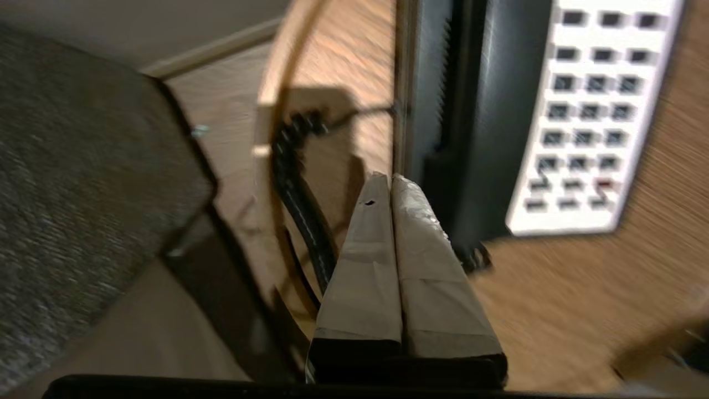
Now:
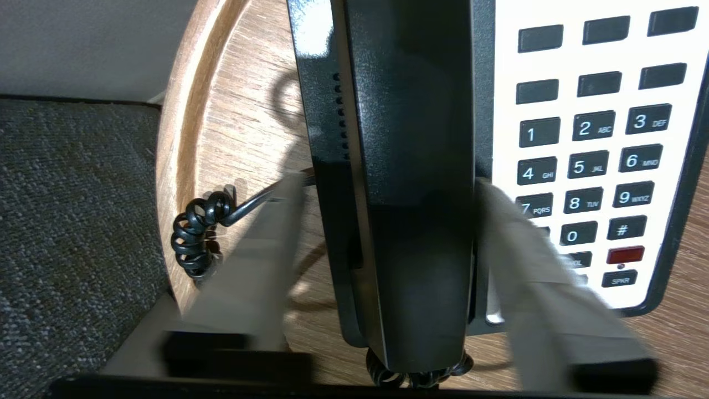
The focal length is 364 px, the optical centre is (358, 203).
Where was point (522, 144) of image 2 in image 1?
[552, 90]
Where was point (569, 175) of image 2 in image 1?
[578, 118]
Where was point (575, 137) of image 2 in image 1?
[583, 90]
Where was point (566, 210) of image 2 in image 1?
[573, 144]
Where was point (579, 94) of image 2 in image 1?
[589, 60]
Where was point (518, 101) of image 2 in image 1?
[555, 54]
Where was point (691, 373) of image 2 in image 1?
[625, 306]
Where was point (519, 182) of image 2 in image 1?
[548, 118]
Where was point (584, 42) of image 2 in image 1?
[599, 21]
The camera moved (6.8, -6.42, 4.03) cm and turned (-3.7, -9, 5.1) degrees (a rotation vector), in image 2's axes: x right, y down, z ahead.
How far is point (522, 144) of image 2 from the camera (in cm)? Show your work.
Same point in image 1: (552, 90)
Lens distortion: small
With the camera's turn undone = (552, 90) rotated by (3.7, 9, -5.1) degrees = (625, 28)
Shift in y = 28 - 144 = -116 px
Pixels from centre = 28 - 203 = -175 px
Depth = (focal length × move down - pixels from centre × move ahead) / shift = (364 × (-6.42) - (-175) × 4.03) / (-116) = (-2336.88 - (-705.25)) / (-116) = -1631.63 / (-116) = 14.1 cm
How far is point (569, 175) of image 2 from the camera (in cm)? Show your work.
Same point in image 1: (578, 118)
Lens distortion: small
With the camera's turn undone = (578, 118) rotated by (3.7, 9, -5.1) degrees = (660, 56)
Shift in y = 56 - 175 = -119 px
Pixels from centre = 56 - 203 = -147 px
Depth = (focal length × move down - pixels from centre × move ahead) / shift = (364 × (-6.42) - (-147) × 4.03) / (-119) = (-2336.88 - (-592.41)) / (-119) = -1744.47 / (-119) = 14.7 cm
